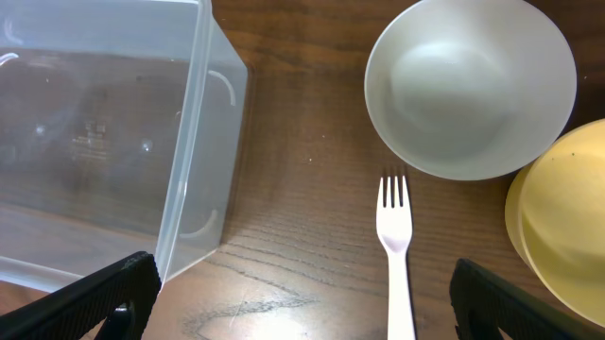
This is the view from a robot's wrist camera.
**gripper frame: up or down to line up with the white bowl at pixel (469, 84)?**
Up

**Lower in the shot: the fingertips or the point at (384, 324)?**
The point at (384, 324)

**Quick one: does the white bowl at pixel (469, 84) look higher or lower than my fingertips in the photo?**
Higher

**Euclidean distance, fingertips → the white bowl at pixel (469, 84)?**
Roughly 8.2 inches

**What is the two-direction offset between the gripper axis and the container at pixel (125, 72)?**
6.4 inches left and 1.4 inches up

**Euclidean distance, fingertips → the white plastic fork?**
Roughly 6.0 inches

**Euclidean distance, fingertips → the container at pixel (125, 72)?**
Roughly 10.9 inches

